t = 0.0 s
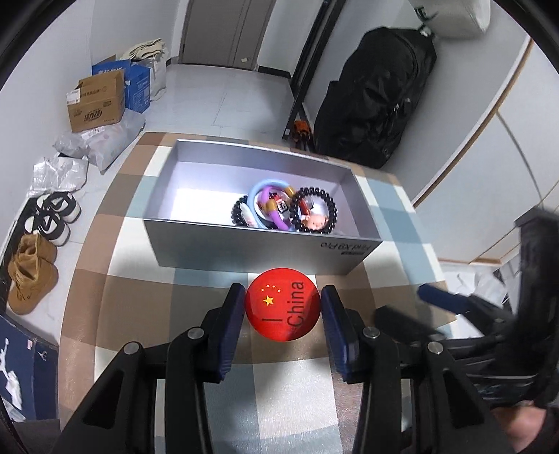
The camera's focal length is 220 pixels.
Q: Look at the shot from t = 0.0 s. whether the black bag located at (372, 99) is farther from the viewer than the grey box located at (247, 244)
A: yep
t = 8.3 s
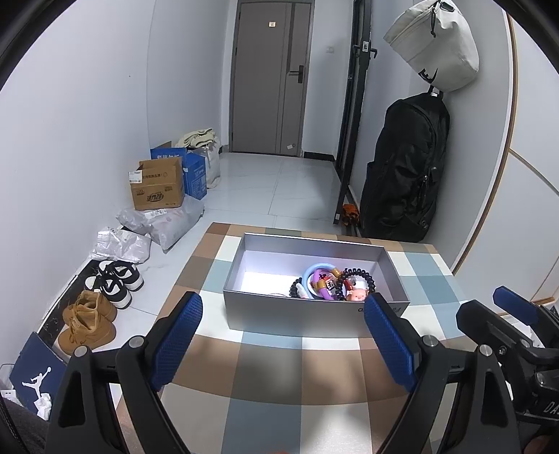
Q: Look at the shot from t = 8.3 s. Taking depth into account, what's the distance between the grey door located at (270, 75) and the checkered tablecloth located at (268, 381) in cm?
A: The direct distance between the grey door located at (270, 75) and the checkered tablecloth located at (268, 381) works out to 252 cm.
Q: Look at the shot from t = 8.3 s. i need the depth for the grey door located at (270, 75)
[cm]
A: The camera sees the grey door located at (270, 75) at a depth of 197 cm.
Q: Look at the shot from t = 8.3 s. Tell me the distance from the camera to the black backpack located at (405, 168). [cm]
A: The range from the camera to the black backpack located at (405, 168) is 45 cm.
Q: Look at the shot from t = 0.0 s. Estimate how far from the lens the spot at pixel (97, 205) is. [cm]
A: The camera is separated from the spot at pixel (97, 205) by 60 cm.
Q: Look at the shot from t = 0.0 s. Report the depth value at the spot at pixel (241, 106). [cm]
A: Measured from the camera, the spot at pixel (241, 106) is 127 cm away.
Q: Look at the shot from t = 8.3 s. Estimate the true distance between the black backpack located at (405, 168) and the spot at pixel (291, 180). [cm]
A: The 3D distance between the black backpack located at (405, 168) and the spot at pixel (291, 180) comes to 134 cm.
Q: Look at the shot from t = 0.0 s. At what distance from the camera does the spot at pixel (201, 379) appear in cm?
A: The spot at pixel (201, 379) is at a depth of 6 cm.
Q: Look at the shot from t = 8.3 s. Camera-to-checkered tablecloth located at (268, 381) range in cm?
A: From where the picture was taken, the checkered tablecloth located at (268, 381) is about 17 cm away.
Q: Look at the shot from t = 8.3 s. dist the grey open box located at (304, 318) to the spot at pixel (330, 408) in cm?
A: Measured in 3D, the distance from the grey open box located at (304, 318) to the spot at pixel (330, 408) is 9 cm.
